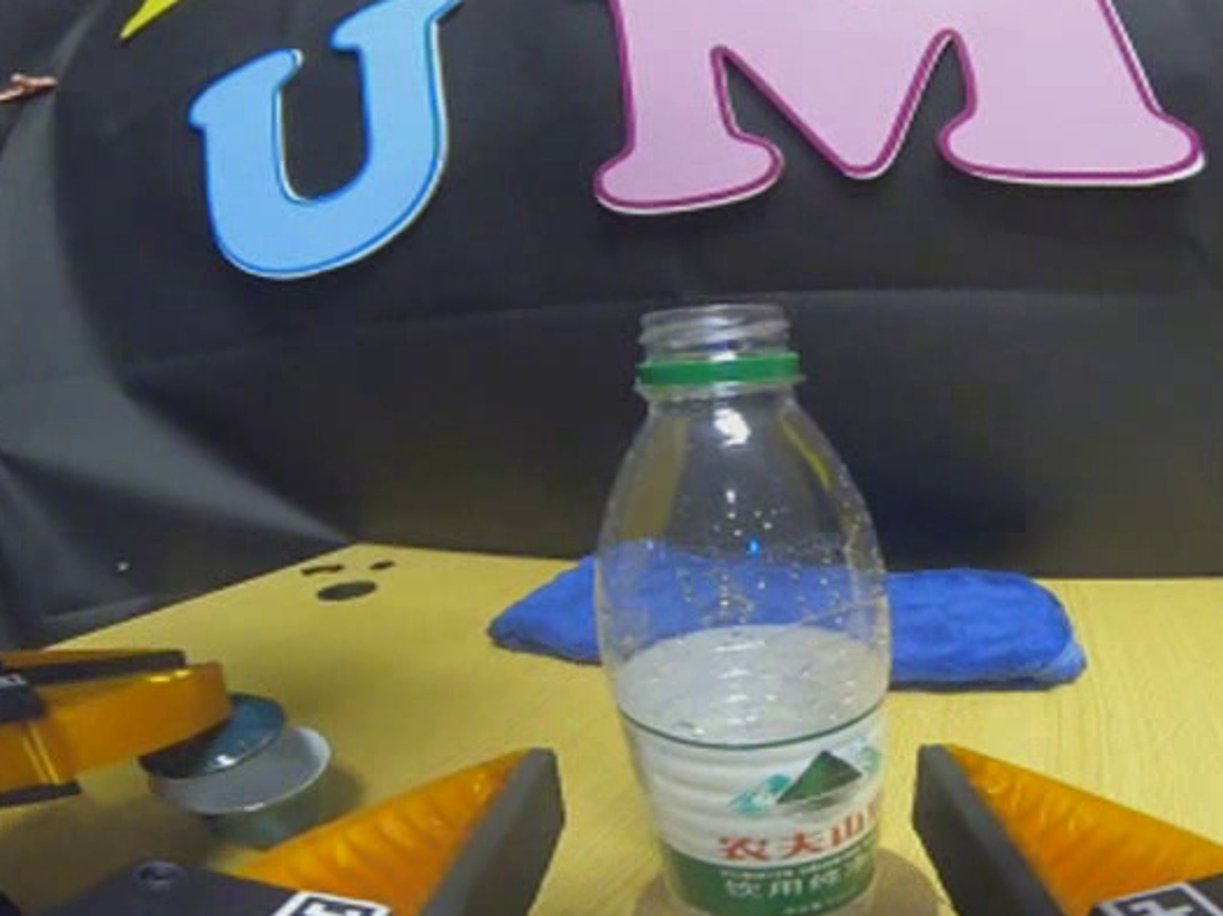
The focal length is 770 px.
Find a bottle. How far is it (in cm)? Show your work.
Location: (742, 619)
Endpoints: (607, 670), (888, 631)
Size in pixels = sqrt((888 - 607)**2 + (670 - 631)**2) = 284 px
True size ~ 6.7 cm
Distance from the camera = focal length * true size / size in pixels = 770 * 6.7 / 284 = 18.2 cm
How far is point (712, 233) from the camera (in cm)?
54.0
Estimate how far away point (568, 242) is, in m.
0.574
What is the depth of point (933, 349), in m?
0.538
